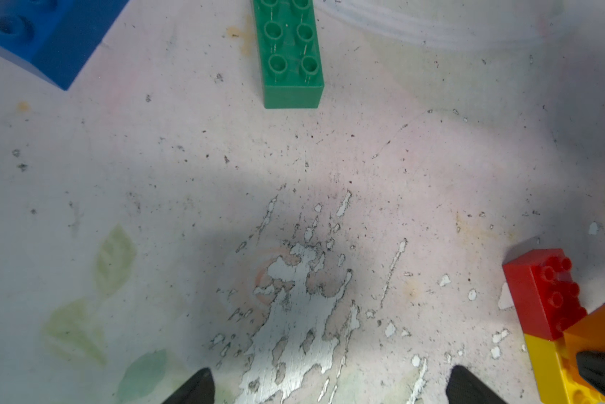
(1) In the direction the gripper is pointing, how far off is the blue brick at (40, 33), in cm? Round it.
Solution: Looks like 6 cm.
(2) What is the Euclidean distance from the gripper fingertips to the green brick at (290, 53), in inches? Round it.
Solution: 6 in in a straight line.
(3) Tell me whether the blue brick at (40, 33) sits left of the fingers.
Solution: Yep.
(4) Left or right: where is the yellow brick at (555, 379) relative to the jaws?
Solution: Confirmed: right.
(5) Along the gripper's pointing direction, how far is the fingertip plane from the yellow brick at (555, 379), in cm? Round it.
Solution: 4 cm ahead.
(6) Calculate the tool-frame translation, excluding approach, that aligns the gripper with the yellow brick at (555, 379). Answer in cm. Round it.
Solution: Go 14 cm to the right and 6 cm down.
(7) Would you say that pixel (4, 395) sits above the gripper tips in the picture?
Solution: Nope.
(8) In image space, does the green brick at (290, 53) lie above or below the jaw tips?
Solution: In the picture, the green brick at (290, 53) is above the jaw tips.
